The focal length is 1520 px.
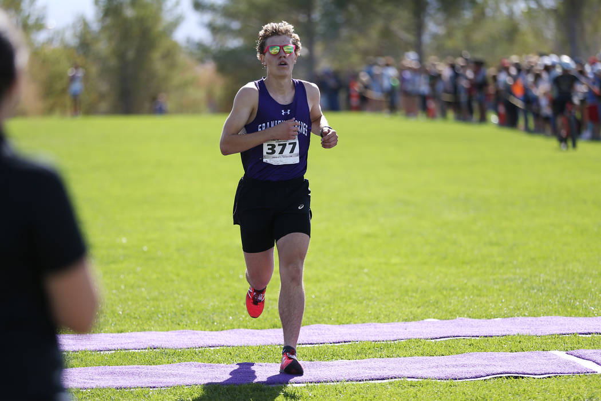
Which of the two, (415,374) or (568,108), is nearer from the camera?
(415,374)

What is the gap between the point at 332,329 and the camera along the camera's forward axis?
12.5 metres

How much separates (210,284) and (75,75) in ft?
177

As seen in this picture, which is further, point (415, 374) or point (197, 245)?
point (197, 245)

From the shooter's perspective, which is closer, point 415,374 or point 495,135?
point 415,374

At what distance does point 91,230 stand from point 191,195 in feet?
24.6

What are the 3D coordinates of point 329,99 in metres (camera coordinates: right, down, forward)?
(1.51, -5.16, 78.00)

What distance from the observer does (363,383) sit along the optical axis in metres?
9.53

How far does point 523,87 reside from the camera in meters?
47.0

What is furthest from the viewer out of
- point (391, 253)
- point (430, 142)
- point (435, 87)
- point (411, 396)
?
point (435, 87)

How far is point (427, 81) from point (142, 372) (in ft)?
161

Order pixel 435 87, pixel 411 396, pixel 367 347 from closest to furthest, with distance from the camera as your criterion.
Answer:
pixel 411 396 → pixel 367 347 → pixel 435 87

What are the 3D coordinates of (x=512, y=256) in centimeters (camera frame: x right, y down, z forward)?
(259, 68, 1858)

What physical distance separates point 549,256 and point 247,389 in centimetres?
959

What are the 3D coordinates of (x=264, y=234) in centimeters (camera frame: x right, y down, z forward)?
(-25, 23, 1062)

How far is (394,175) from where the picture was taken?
35906mm

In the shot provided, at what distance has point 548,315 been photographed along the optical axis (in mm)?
12992

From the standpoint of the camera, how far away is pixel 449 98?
191 ft

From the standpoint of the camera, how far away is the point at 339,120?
64562 millimetres

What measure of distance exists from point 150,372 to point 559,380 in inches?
107

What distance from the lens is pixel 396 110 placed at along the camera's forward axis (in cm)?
6875

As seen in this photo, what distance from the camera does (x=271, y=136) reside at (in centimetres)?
1017

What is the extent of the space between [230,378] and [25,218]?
19.0 feet
